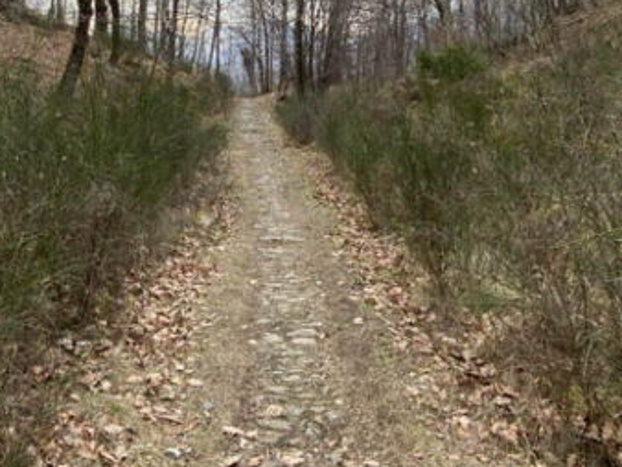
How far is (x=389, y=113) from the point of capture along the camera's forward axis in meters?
11.0

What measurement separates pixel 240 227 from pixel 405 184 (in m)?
2.71

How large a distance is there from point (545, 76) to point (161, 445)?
583 centimetres

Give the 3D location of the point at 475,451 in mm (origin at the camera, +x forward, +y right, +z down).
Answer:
(3247, 869, 1131)

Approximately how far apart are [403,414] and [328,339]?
109cm

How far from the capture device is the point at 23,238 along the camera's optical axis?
2.94 m

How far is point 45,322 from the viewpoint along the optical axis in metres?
3.87

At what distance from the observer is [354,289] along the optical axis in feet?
18.4

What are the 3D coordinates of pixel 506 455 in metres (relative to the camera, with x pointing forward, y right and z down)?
(3.20, 1.02, 1.13)

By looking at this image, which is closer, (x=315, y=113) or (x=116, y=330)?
(x=116, y=330)

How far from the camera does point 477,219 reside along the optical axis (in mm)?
4978

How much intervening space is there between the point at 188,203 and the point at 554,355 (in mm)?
5820

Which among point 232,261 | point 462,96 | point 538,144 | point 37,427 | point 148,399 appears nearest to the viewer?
point 37,427

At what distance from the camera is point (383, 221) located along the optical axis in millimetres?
7258

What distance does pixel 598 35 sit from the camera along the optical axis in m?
7.42

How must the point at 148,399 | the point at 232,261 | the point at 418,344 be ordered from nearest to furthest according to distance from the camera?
1. the point at 148,399
2. the point at 418,344
3. the point at 232,261

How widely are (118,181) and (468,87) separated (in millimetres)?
6379

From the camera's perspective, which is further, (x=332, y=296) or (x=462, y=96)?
(x=462, y=96)

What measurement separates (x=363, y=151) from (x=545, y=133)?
3806mm

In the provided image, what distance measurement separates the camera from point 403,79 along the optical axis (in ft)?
52.1

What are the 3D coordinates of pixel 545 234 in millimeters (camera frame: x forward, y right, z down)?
(4120, 1673, -43)

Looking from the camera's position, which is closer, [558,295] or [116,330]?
[558,295]

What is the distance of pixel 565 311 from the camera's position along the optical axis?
3376 mm
